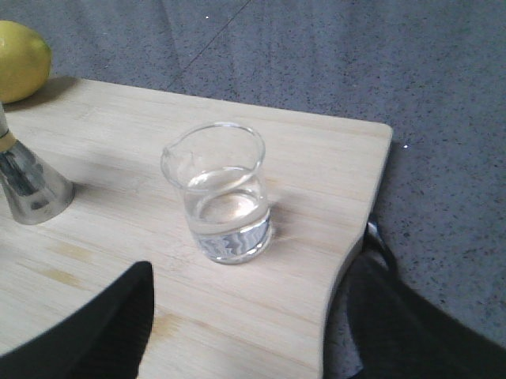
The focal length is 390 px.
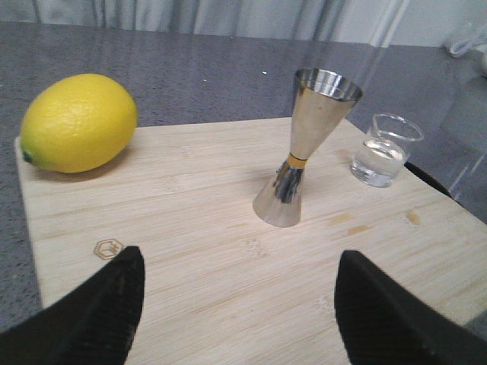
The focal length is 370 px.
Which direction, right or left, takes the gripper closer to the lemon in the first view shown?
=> left
